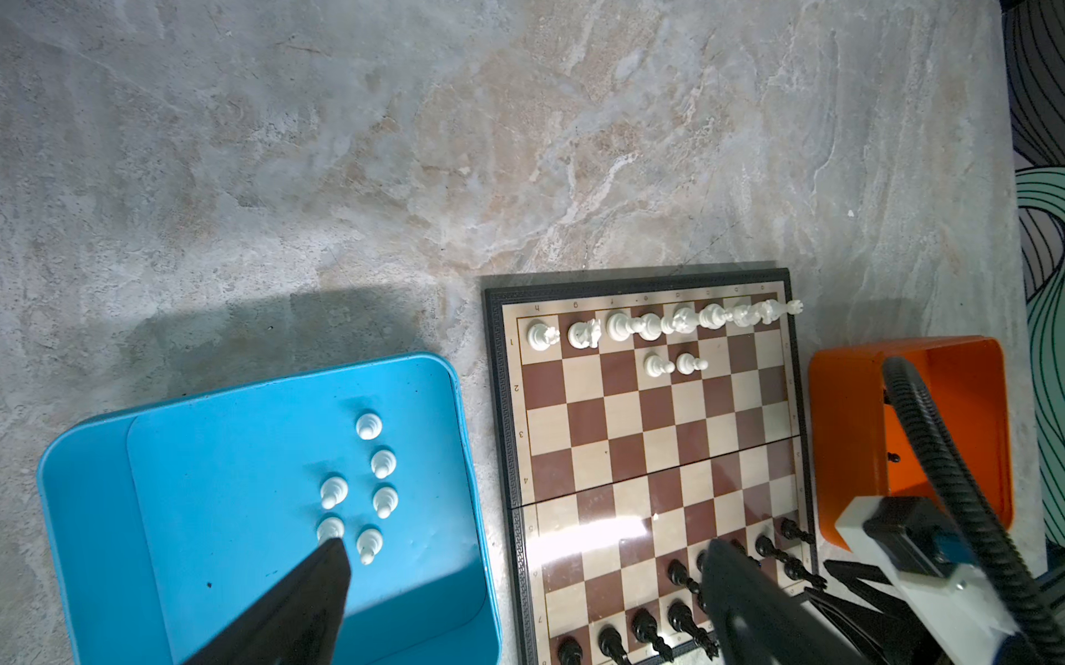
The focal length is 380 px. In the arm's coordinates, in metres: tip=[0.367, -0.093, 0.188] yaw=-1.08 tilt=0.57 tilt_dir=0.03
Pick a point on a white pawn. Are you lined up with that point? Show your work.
White pawn: at (386, 500)
Going straight down, the gripper lands at: (460, 445)
Error right in the image ~ -0.044 m
Error up in the image ~ -0.039 m
Image right, in the arm's axes = (cos(yaw), sin(yaw)) = (cos(-1.08), sin(-1.08)) = (0.471, -0.882)
Image up, in the arm's axes = (-sin(yaw), cos(yaw)) = (0.882, 0.471)
Move = error right * image right + error up * image up = -0.044 * (0.471, -0.882) + (-0.039) * (0.882, 0.471) = (-0.055, 0.020) m
Goal = tip + move = (0.367, -0.093) + (-0.055, 0.020) = (0.312, -0.073) m
Length of the move = sqrt((-0.055)**2 + 0.020**2) = 0.059 m
Lined up (within 0.02 m)? 0.059 >= 0.02, so no
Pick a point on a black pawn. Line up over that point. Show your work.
Black pawn: at (645, 627)
Going straight down, the gripper lands at: (460, 445)
Error right in the image ~ 0.145 m
Error up in the image ~ -0.147 m
Image right, in the arm's axes = (cos(yaw), sin(yaw)) = (cos(-1.08), sin(-1.08)) = (0.471, -0.882)
Image up, in the arm's axes = (-sin(yaw), cos(yaw)) = (0.882, 0.471)
Move = error right * image right + error up * image up = 0.145 * (0.471, -0.882) + (-0.147) * (0.882, 0.471) = (-0.061, -0.197) m
Goal = tip + move = (0.367, -0.093) + (-0.061, -0.197) = (0.306, -0.290) m
Length of the move = sqrt((-0.061)**2 + (-0.197)**2) = 0.206 m
Lined up already (within 0.02 m)? 0.206 >= 0.02, so no
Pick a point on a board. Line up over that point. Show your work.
Board: at (645, 465)
Going straight down, the gripper lands at: (460, 445)
Error right in the image ~ 0.150 m
Error up in the image ~ -0.034 m
Image right, in the arm's axes = (cos(yaw), sin(yaw)) = (cos(-1.08), sin(-1.08)) = (0.471, -0.882)
Image up, in the arm's axes = (-sin(yaw), cos(yaw)) = (0.882, 0.471)
Move = error right * image right + error up * image up = 0.150 * (0.471, -0.882) + (-0.034) * (0.882, 0.471) = (0.041, -0.148) m
Goal = tip + move = (0.367, -0.093) + (0.041, -0.148) = (0.408, -0.241) m
Length of the move = sqrt(0.041**2 + (-0.148)**2) = 0.154 m
Lined up already (within 0.02 m)? 0.154 >= 0.02, so no
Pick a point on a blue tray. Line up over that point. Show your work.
Blue tray: at (179, 488)
Going straight down, the gripper lands at: (460, 445)
Error right in the image ~ -0.159 m
Error up in the image ~ -0.023 m
Image right, in the arm's axes = (cos(yaw), sin(yaw)) = (cos(-1.08), sin(-1.08)) = (0.471, -0.882)
Image up, in the arm's axes = (-sin(yaw), cos(yaw)) = (0.882, 0.471)
Move = error right * image right + error up * image up = -0.159 * (0.471, -0.882) + (-0.023) * (0.882, 0.471) = (-0.095, 0.129) m
Goal = tip + move = (0.367, -0.093) + (-0.095, 0.129) = (0.272, 0.036) m
Length of the move = sqrt((-0.095)**2 + 0.129**2) = 0.160 m
Lined up already (within 0.02 m)? 0.160 >= 0.02, so no
